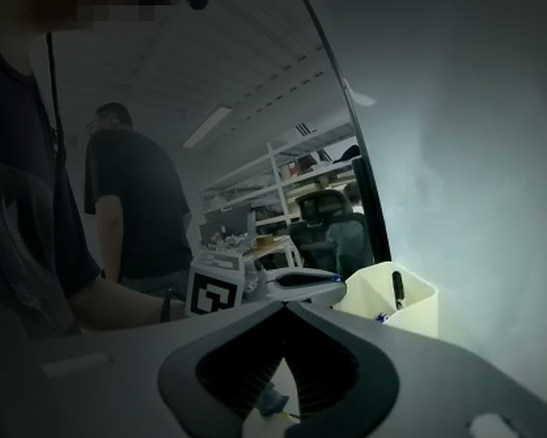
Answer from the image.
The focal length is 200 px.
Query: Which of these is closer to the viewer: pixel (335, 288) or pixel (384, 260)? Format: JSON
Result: {"value": "pixel (335, 288)"}
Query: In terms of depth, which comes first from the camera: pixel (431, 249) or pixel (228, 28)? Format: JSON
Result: {"value": "pixel (431, 249)"}
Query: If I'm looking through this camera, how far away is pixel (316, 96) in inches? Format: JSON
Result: {"value_in": 97.4}
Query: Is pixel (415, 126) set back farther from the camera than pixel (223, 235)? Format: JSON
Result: {"value": false}
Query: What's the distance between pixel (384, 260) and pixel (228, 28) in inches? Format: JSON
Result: {"value_in": 87.2}
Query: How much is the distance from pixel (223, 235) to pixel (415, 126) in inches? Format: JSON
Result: {"value_in": 111.0}
